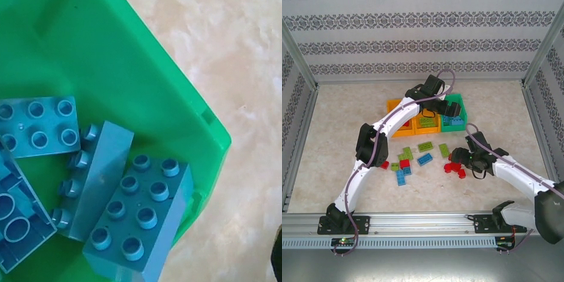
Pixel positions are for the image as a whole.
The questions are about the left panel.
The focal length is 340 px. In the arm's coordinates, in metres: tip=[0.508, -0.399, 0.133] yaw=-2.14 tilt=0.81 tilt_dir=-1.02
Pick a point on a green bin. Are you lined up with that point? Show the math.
Green bin: at (118, 20)
Going straight down, the gripper lands at: (38, 222)
Offset right in the image ≈ 0.018 m
Offset up in the image ≈ 0.087 m
Image right, in the arm's axes = (cos(yaw), sin(yaw)) = (cos(-2.14), sin(-2.14)) = (-0.539, -0.842)
Image up, in the arm's axes = (-sin(yaw), cos(yaw)) = (0.842, -0.539)
Move = offset right · image right + offset up · image up = 0.018 · (-0.539, -0.842) + 0.087 · (0.842, -0.539) = (0.064, -0.062) m
New position = tip + move = (0.508, -0.399) + (0.064, -0.062) = (0.572, -0.461) m
Distance to move = √(0.064² + (-0.062)²) = 0.089 m
Lined up (within 0.02 m)? 0.089 ≥ 0.02, so no
